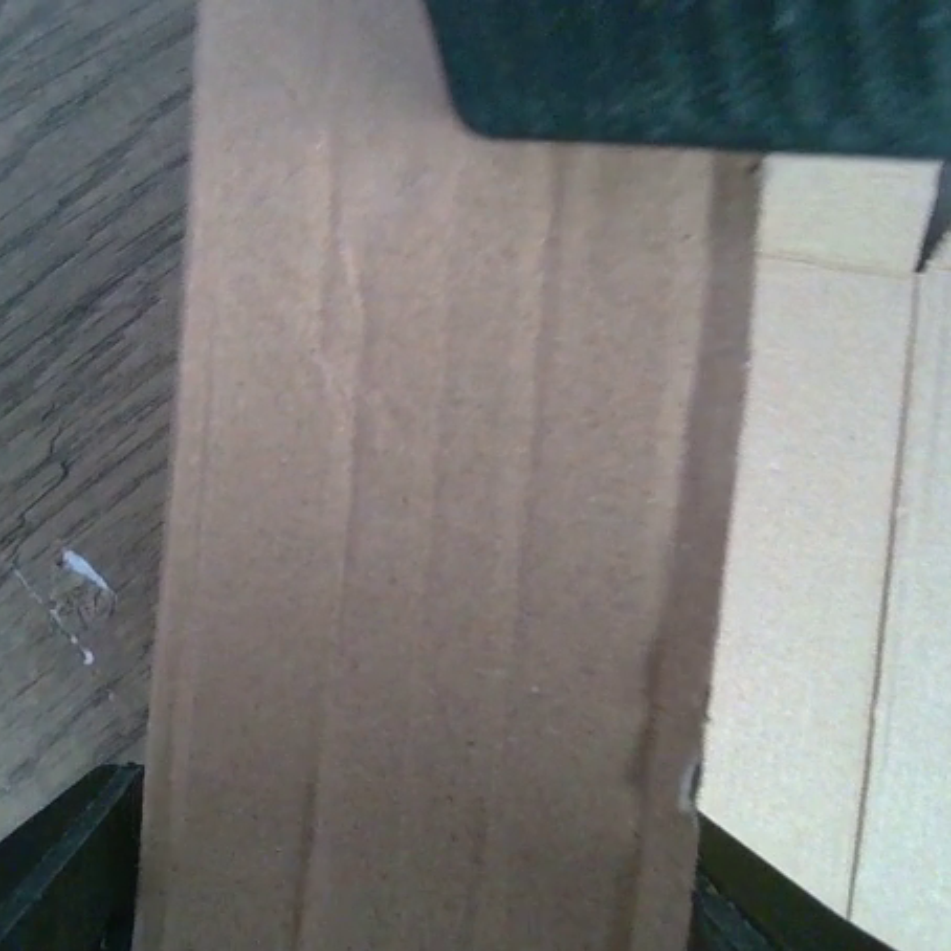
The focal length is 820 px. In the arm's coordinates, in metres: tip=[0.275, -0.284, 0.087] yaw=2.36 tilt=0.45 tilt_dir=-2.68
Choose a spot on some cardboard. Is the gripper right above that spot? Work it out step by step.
Cardboard: pixel (466, 357)
Going straight down, the gripper lands at: (365, 809)
Gap right in the image: about 0.003 m
Gap up in the image: about 0.047 m
Image right, in the arm's axes = (cos(yaw), sin(yaw)) = (cos(2.36), sin(2.36)) = (-0.710, 0.704)
Image up, in the arm's axes = (-sin(yaw), cos(yaw)) = (-0.704, -0.710)
Move = gap right * image right + gap up * image up = 0.003 * (-0.710, 0.704) + 0.047 * (-0.704, -0.710) = (-0.035, -0.031) m
New position = tip + move = (0.275, -0.284) + (-0.035, -0.031) = (0.240, -0.315) m
Distance to move = sqrt((-0.035)^2 + (-0.031)^2) = 0.047 m
Lined up (within 0.02 m)? 0.047 >= 0.02, so no
